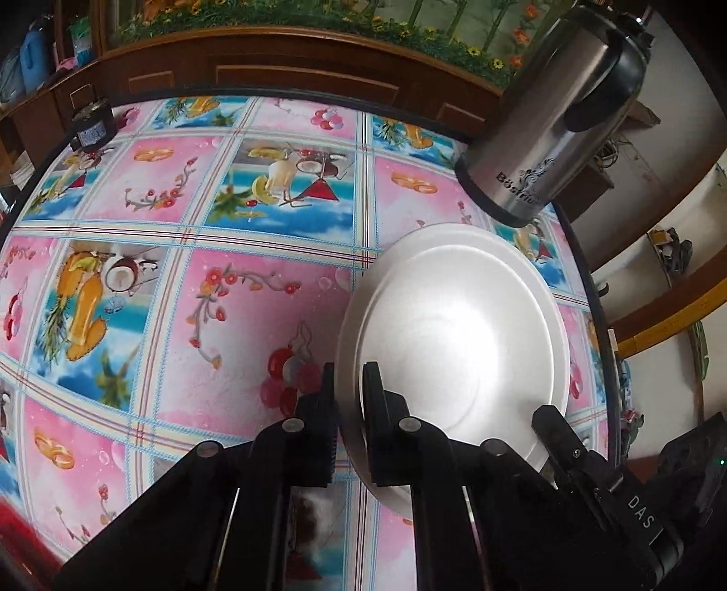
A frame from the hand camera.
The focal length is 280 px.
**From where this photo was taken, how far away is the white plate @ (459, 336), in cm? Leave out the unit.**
16.6

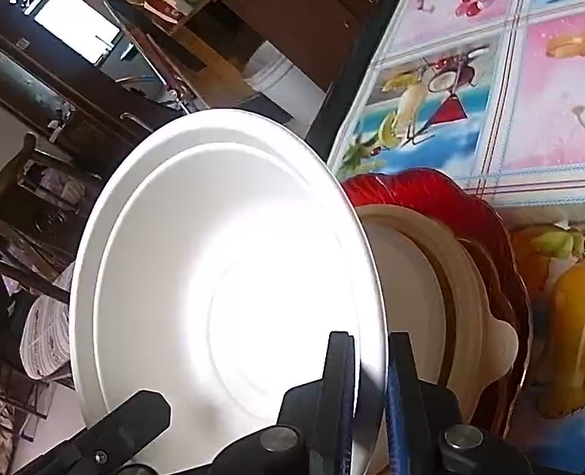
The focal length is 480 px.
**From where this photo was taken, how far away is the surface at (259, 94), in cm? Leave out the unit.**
219.7

